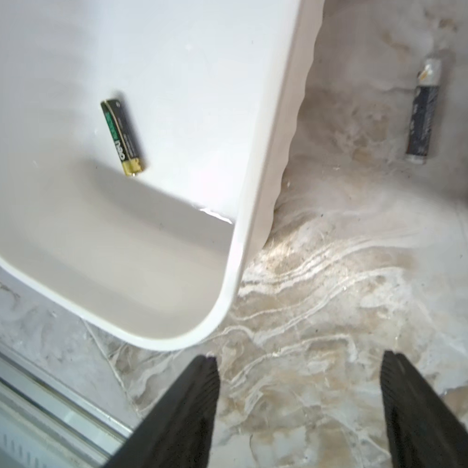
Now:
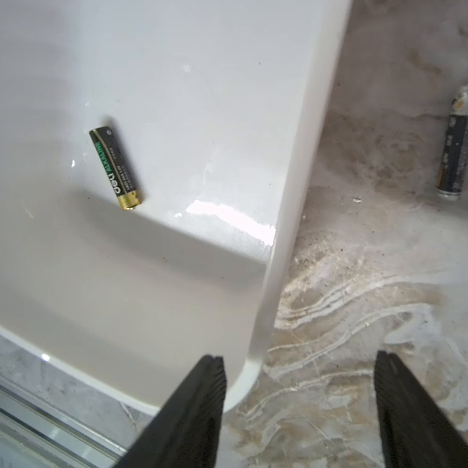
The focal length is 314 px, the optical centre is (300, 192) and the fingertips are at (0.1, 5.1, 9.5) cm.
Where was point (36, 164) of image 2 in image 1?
[52, 131]
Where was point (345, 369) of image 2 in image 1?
[324, 333]
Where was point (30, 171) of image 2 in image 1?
[46, 135]
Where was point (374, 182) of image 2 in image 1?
[351, 150]
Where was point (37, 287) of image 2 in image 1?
[45, 236]
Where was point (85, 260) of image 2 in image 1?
[89, 219]
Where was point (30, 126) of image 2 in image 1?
[49, 95]
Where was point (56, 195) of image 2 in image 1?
[67, 162]
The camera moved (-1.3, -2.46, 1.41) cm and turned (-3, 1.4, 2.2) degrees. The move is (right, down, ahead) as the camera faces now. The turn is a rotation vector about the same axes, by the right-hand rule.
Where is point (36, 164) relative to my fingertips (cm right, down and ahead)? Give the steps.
Match in image 1: (52, 131)
Lens distortion: small
Without the rotation = (52, 131) rotated by (3, -1.4, -2.2) degrees = (34, 122)
Shift in y = 122 - 164 = -42 px
Pixels from centre = 122 - 192 = -70 px
Depth = (focal length × move down - pixels from centre × move ahead) / shift = (314 × (-2.46) - (-70) × 1.41) / (-42) = (-772.44 - (-98.7)) / (-42) = -673.74 / (-42) = 16.0 cm
Right of the camera = (x - centre x) × depth / focal length = (36 - 300) × 16.0 / 314 = -13.5 cm
Down from the camera = (y - centre y) × depth / focal length = (164 - 192) × 16.0 / 314 = -1.4 cm
Offset = (right, down, depth) - fingertips = (-13.5, -1.4, 16.0) - (0.1, 5.1, 9.5) = (-13.6, -6.5, 6.5) cm
Would closing now pinch that exact spot? no
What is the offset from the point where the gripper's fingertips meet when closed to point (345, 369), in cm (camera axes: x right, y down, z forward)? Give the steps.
Match in image 1: (324, 333)
Lens distortion: small
Without the rotation = (324, 333) rotated by (3, -1.4, -2.2) degrees = (321, 313)
Shift in y = 313 - 369 = -56 px
Pixels from centre = 313 - 192 = 121 px
Depth = (focal length × move down - pixels from centre × move ahead) / shift = (314 × (-2.46) - 121 × 1.41) / (-56) = (-772.44 - 170.61) / (-56) = -943.05 / (-56) = 16.8 cm
Right of the camera ≈ 2.4 cm
Down from the camera ≈ 8.8 cm
Offset = (right, down, depth) - fingertips = (2.4, 8.8, 16.8) - (0.1, 5.1, 9.5) = (2.3, 3.7, 7.3) cm
Would closing now pinch that exact spot? no
